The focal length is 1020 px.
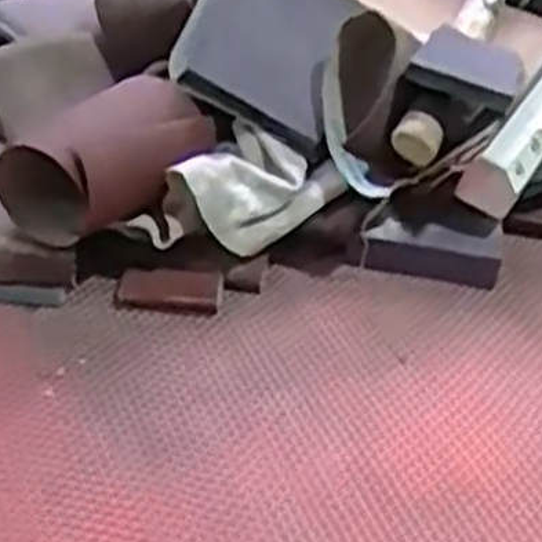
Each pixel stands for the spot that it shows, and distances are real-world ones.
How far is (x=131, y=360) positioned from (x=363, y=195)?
17.9 cm

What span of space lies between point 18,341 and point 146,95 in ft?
0.558

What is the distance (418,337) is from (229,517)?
17.7 cm

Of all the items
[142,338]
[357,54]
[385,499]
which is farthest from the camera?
[357,54]

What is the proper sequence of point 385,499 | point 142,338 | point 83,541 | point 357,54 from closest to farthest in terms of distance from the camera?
point 83,541, point 385,499, point 142,338, point 357,54

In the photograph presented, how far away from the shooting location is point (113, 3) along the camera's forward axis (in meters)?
0.715

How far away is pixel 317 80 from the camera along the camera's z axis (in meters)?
0.652

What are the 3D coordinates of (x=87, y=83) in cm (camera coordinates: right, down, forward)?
(-12.5, -12.8, 69.3)

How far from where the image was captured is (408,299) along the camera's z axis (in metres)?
0.641

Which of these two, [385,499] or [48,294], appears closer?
[385,499]

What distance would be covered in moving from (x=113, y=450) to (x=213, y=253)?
15.9 cm

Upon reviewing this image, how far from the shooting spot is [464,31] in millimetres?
750

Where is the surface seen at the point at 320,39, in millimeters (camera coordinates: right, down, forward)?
(33, -159, 716)

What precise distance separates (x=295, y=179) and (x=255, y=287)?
2.83 inches

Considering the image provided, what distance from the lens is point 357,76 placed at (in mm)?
656

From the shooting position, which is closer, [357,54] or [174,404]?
[174,404]

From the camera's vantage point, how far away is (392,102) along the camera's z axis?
650 millimetres

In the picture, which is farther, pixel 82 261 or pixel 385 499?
pixel 82 261

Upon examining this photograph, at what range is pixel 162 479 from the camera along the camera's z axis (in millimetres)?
511

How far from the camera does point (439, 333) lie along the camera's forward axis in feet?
2.044

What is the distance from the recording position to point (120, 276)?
61.8cm

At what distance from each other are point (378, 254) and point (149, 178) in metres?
0.152

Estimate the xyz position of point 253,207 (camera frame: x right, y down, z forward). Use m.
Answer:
(-0.011, -0.039, 0.629)
